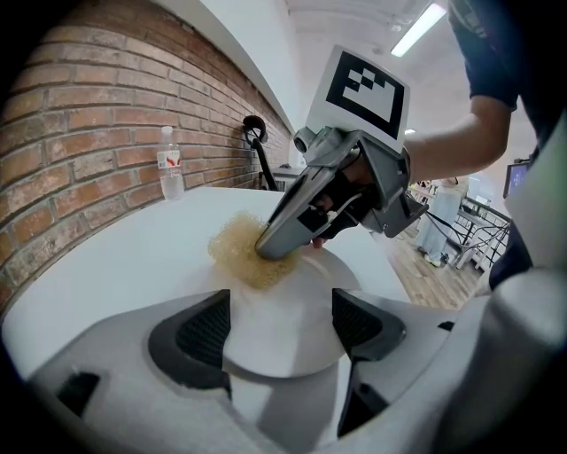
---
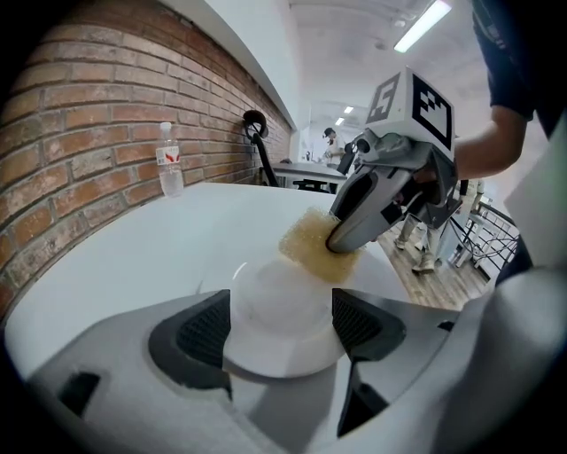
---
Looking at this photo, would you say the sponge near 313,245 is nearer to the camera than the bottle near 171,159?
yes
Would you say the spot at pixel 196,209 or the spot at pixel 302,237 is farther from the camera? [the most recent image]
the spot at pixel 196,209
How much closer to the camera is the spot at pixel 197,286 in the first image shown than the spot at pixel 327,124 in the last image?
341.1 cm
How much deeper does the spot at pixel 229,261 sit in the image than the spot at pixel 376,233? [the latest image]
4.4 cm
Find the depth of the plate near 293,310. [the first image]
10.9 cm
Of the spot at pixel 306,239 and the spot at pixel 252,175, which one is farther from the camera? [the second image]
the spot at pixel 252,175
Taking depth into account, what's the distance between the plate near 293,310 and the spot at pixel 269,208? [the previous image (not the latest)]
25.5 cm
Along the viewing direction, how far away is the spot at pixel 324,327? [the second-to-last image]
9.4 cm
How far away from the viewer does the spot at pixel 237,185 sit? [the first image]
88.1 cm
